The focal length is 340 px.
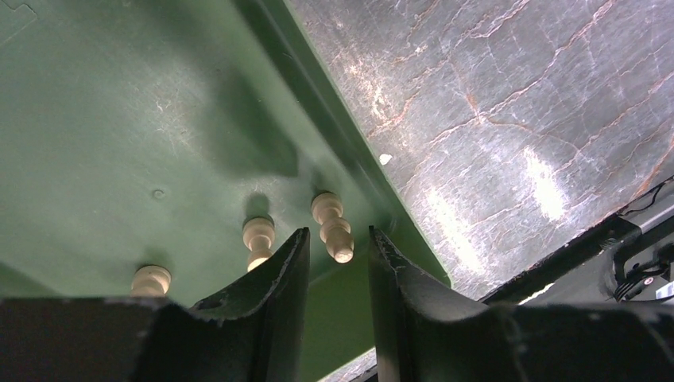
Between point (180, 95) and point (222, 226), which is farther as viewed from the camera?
point (222, 226)

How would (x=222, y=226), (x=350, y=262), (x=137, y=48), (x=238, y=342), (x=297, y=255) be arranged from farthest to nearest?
(x=350, y=262), (x=222, y=226), (x=137, y=48), (x=297, y=255), (x=238, y=342)

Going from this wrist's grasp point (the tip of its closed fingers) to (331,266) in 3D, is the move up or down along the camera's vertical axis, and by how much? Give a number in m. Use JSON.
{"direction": "down", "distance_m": 0.025}

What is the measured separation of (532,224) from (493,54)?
12.5cm

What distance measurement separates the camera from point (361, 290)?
185mm

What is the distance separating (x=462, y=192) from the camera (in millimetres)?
205

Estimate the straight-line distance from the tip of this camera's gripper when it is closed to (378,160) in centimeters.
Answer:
4.9

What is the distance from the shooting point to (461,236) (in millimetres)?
222

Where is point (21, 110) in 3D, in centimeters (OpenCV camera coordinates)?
(-12.2, -3.1, 12.9)

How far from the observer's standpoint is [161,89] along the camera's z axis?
0.137 m

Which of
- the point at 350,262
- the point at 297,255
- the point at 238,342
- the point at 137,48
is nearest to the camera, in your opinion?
the point at 238,342

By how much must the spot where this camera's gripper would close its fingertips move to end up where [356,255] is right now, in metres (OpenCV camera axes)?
(0.010, 0.019, 0.053)

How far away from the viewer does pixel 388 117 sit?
0.556ft

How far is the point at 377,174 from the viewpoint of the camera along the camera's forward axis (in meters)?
0.177

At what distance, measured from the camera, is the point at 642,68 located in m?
0.195

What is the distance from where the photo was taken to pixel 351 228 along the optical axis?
194 millimetres

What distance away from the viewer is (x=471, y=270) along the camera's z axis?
0.790ft

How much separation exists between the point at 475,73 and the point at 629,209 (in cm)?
19.2

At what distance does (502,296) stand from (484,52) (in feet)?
0.629

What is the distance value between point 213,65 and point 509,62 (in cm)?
14.1

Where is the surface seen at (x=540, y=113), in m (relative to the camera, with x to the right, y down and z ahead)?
(0.111, -0.044, 0.191)

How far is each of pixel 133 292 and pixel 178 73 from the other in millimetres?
109

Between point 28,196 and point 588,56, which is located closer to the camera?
point 28,196

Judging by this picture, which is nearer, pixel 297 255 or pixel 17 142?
pixel 297 255

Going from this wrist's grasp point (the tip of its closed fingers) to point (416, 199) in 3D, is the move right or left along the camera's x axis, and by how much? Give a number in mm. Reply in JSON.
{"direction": "right", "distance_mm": 45}

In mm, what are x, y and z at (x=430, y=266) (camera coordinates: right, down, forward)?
(41, 35, 161)

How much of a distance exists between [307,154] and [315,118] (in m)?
0.018
